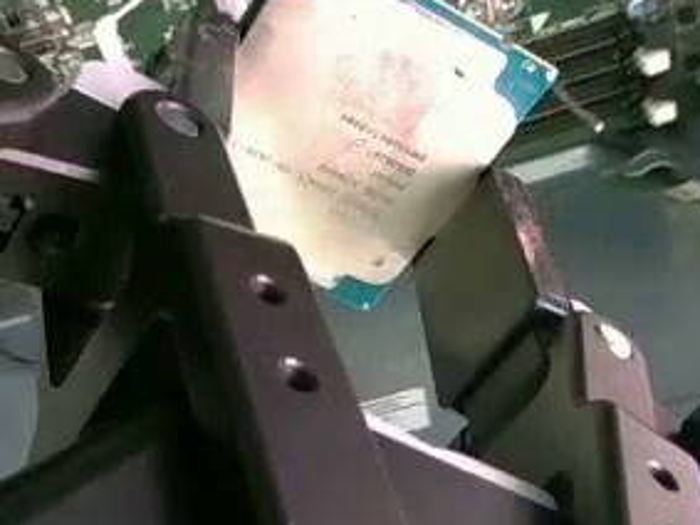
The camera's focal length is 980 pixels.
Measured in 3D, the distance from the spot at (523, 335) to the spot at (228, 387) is 2.6 in.
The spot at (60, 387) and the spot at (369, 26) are 2.7 in apart.
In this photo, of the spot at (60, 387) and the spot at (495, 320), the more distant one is the spot at (495, 320).
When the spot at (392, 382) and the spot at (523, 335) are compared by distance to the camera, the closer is the spot at (523, 335).
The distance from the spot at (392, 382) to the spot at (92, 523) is 9.4 in.
